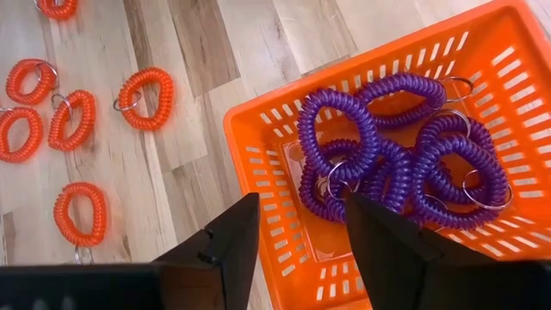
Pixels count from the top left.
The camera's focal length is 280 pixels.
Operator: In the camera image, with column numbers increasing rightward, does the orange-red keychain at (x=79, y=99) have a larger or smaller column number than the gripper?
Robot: Smaller.
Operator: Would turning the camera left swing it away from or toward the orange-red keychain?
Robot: Toward.
